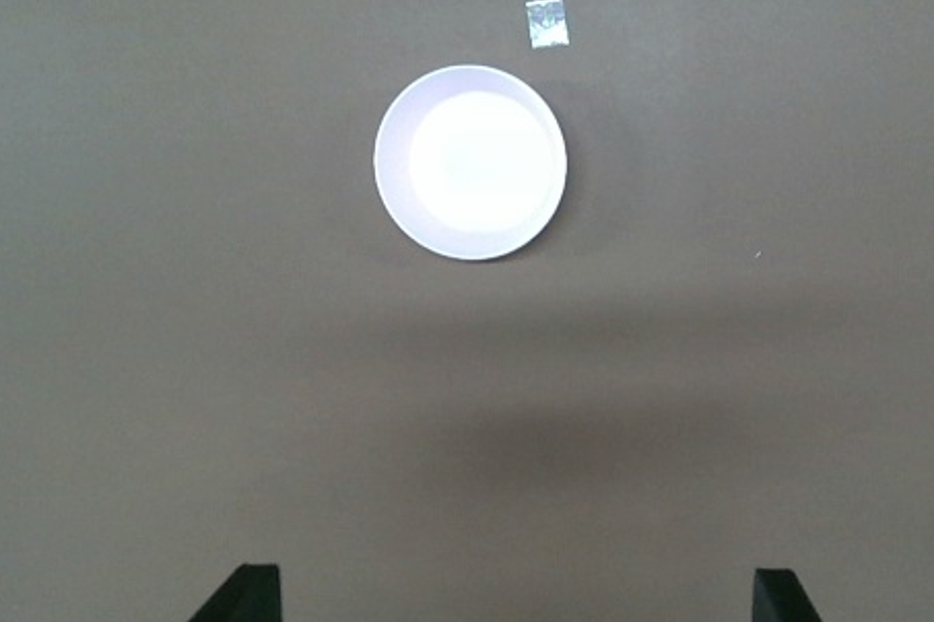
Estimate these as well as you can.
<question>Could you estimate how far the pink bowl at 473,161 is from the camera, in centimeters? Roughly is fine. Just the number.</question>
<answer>54</answer>
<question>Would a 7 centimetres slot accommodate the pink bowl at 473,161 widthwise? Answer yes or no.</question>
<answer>No.</answer>
